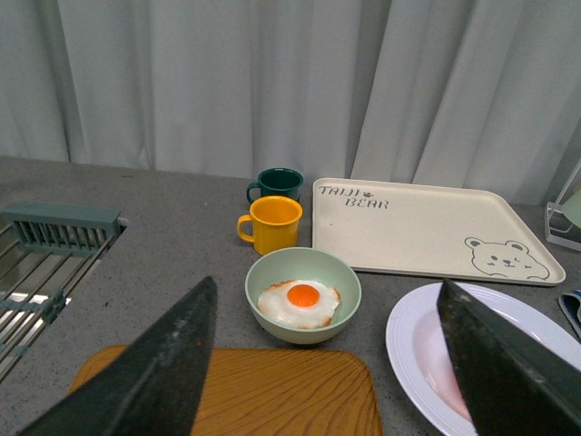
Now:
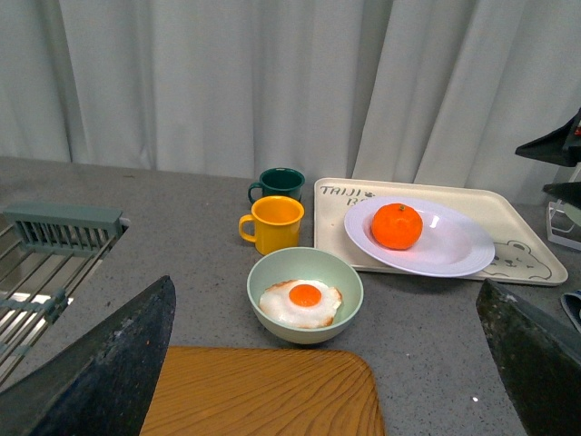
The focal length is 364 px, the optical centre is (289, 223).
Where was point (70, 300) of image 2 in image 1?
[68, 300]
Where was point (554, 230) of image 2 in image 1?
[552, 230]
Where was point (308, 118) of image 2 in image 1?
[306, 118]
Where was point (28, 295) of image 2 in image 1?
[26, 295]
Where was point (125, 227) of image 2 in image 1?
[124, 227]
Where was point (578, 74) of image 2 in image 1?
[576, 75]
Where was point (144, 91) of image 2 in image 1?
[143, 91]
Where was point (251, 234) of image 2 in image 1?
[250, 234]
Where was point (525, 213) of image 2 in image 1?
[523, 213]
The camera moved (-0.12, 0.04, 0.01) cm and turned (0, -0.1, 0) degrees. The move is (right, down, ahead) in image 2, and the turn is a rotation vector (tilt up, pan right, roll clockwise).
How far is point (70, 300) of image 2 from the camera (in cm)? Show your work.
Match in image 1: (68, 300)
Lens distortion: small
Corrected for the turn = (68, 300) rotated by (0, 0.1, 0) degrees = (69, 300)
Shift in x = 69 - 70 = -1 px, too small to triangulate
Depth ≈ 50.6 cm
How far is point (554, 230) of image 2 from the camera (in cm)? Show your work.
Match in image 1: (552, 230)
Lens distortion: small
Corrected for the turn = (552, 230) rotated by (0, 0.1, 0) degrees = (553, 230)
Shift in x = 553 - 554 = -1 px, too small to triangulate
Depth ≈ 63.6 cm
